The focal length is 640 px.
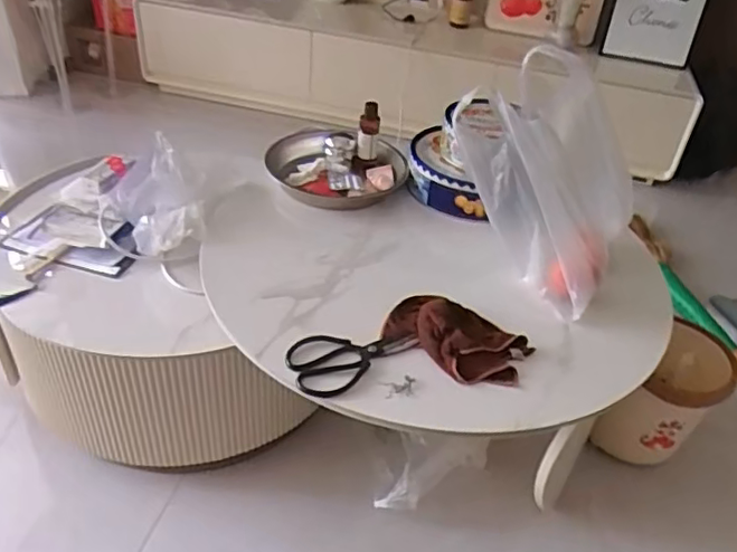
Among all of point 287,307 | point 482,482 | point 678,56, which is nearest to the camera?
point 287,307

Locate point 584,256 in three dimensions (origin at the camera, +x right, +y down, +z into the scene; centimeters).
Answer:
(34.5, -3.1, 100.8)

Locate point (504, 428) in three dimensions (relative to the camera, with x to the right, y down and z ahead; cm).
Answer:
(17.6, 19.7, 81.9)

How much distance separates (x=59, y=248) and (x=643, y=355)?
982mm

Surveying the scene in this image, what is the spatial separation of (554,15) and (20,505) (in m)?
2.211

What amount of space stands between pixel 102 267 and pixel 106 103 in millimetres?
1361

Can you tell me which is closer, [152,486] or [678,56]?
[152,486]

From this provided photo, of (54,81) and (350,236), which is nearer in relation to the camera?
(350,236)

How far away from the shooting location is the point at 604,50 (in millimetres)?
2323

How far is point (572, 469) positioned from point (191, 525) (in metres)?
0.696

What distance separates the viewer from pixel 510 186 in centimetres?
97.5

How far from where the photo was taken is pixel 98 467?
1.174 m

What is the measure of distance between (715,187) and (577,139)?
163.2 cm

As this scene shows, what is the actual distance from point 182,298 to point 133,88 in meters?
1.669

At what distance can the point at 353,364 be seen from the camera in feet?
2.871

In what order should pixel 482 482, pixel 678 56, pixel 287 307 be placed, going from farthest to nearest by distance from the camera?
pixel 678 56 → pixel 482 482 → pixel 287 307

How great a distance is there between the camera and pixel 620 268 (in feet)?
3.495

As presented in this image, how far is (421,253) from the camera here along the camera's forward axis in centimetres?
114.5

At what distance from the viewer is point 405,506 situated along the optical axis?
1.134 metres

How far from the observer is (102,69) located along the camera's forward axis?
247.0 centimetres

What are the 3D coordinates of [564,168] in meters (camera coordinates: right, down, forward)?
(0.324, -0.179, 1.046)

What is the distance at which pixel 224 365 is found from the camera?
3.398 feet

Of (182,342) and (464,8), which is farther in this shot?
(464,8)
